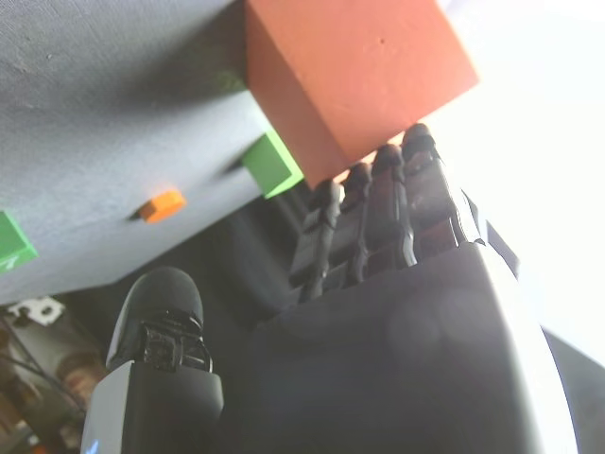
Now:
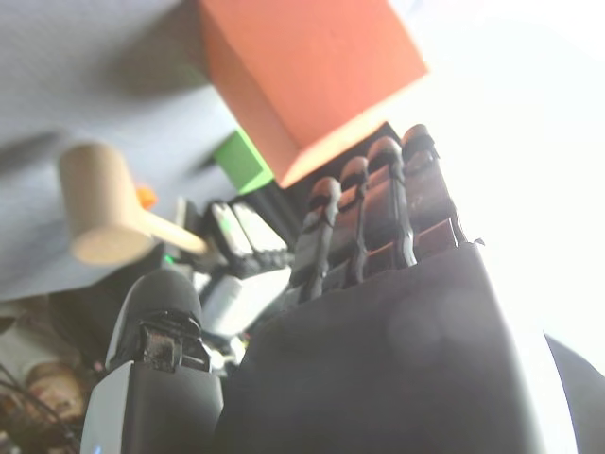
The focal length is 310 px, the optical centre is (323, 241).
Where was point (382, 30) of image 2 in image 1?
[433, 36]
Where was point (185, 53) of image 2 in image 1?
[227, 58]
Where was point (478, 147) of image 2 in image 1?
[507, 151]
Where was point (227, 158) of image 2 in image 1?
[254, 161]
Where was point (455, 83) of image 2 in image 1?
[485, 86]
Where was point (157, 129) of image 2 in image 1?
[192, 133]
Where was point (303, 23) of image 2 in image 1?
[354, 28]
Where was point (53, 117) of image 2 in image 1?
[96, 123]
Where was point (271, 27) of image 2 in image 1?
[322, 33]
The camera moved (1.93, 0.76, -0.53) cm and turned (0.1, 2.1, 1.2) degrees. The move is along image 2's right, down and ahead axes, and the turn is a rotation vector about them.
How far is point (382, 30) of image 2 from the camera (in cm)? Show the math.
Match in image 1: (433, 36)
Lens distortion: small
Without the rotation = (433, 36) rotated by (-0.1, -2.1, -1.2) degrees = (416, 37)
Parallax in x = 416 - 382 = 34 px
Pixels from centre = 416 - 323 = 93 px
Depth = (focal length * move right - pixels from centre * move ahead) / parallax = (310 * 1.93 - 93 * (-0.53)) / 34 = (598.3 - (-49.29)) / 34 = 647.59 / 34 = 19.0 cm
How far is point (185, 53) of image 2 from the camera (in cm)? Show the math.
Match in image 1: (227, 58)
Lens distortion: small
Without the rotation = (227, 58) rotated by (-0.1, -2.1, -1.2) degrees = (211, 59)
Parallax in x = 211 - 185 = 26 px
Pixels from centre = 211 - 323 = -112 px
Depth = (focal length * move right - pixels from centre * move ahead) / parallax = (310 * 1.93 - (-112) * (-0.53)) / 26 = (598.3 - 59.36) / 26 = 538.94 / 26 = 20.7 cm
